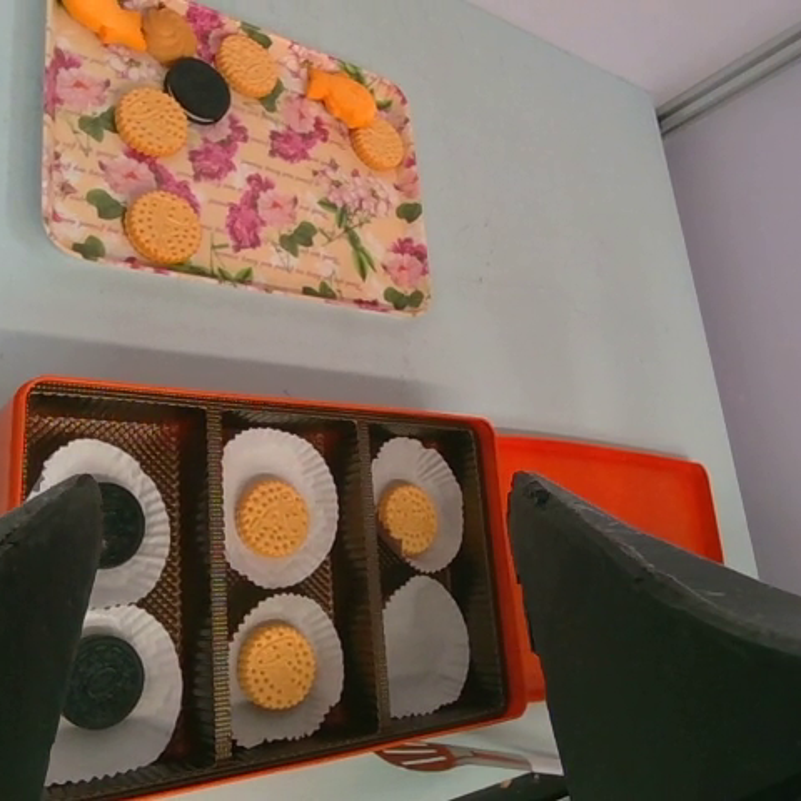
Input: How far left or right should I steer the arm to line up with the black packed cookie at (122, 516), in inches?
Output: Relative to the jaws, the side-to-side position of the black packed cookie at (122, 516) is 4.0 in to the left.
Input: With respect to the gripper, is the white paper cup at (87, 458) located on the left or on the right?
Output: Horizontally, the white paper cup at (87, 458) is offset from the gripper to the left.
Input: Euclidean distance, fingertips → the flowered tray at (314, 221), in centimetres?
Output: The flowered tray at (314, 221) sits 41.5 cm from the gripper's fingertips.
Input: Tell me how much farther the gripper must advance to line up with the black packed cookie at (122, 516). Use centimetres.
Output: Along the gripper's pointing direction, the black packed cookie at (122, 516) lies ahead of the fingertips by 12.0 cm.
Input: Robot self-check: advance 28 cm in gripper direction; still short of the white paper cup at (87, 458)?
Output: No
